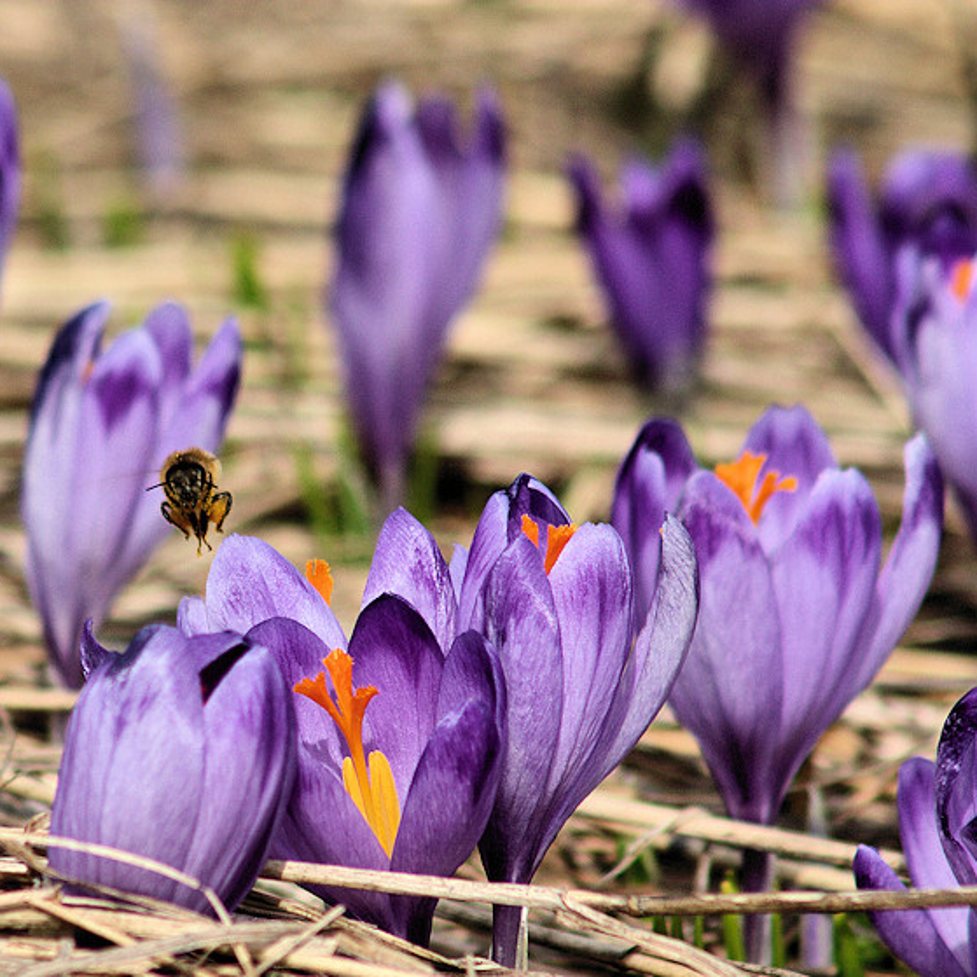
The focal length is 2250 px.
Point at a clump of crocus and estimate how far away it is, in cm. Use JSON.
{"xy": [775, 596], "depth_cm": 27.4}
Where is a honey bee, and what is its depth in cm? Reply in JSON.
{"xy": [194, 495], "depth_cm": 30.5}
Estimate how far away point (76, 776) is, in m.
0.245
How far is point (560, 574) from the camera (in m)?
0.248
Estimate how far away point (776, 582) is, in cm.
27.5
